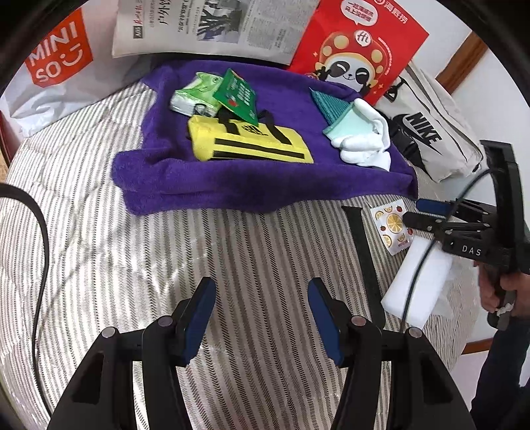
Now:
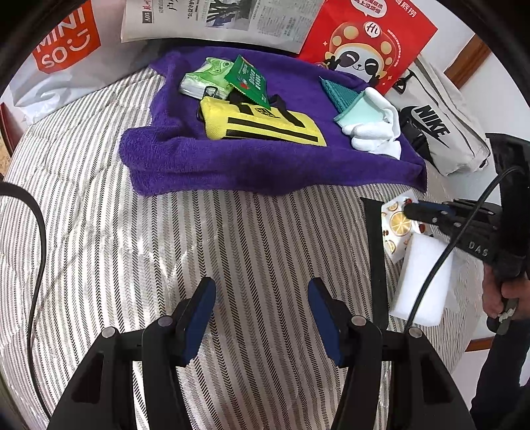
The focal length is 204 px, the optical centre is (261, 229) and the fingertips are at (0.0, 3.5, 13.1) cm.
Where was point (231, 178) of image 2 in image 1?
[219, 197]
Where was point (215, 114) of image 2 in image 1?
[202, 135]
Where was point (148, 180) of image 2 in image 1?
[140, 200]
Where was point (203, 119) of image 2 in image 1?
[191, 140]
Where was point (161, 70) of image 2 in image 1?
[152, 85]
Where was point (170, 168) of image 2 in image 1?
[160, 190]
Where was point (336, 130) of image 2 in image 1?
[325, 143]
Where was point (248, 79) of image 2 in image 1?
[237, 95]
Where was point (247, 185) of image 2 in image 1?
[236, 203]
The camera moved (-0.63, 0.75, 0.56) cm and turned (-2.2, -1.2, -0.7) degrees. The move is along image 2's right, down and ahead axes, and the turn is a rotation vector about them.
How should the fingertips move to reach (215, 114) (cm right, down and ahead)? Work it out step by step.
Same point in image 1: (202, 135)
Lens distortion: too large to triangulate
Estimated depth ~ 12.3 cm
Right of the camera ~ -3.3 cm
Down from the camera ~ -8.0 cm
Offset = (right, down, depth) - fingertips = (-3.3, -8.0, 12.3) - (0.0, 3.5, 13.1) = (-3.3, -11.5, -0.8) cm
Is that point where the fingertips would close? no
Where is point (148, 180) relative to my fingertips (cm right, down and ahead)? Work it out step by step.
Same point in image 1: (140, 200)
Lens distortion: too large to triangulate
Estimated depth ~ 12.5 cm
Right of the camera ~ -8.0 cm
Down from the camera ~ -3.5 cm
Offset = (right, down, depth) - fingertips = (-8.0, -3.5, 12.5) - (0.0, 3.5, 13.1) = (-8.0, -7.0, -0.6) cm
Is that point where the fingertips would close? no
